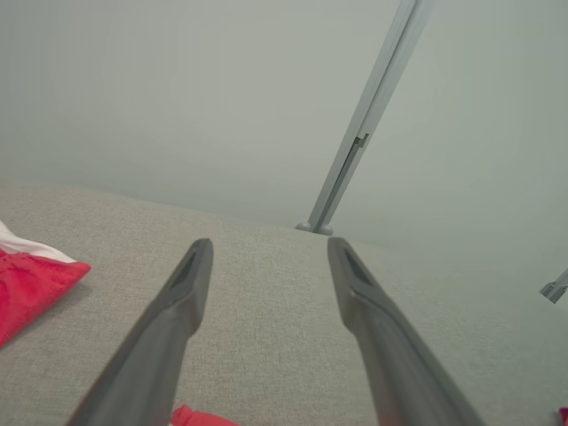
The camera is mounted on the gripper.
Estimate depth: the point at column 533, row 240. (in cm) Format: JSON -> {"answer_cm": 95.4}
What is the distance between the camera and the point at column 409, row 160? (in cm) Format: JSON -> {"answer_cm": 74.0}
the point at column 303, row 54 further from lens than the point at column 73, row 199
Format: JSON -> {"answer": true}
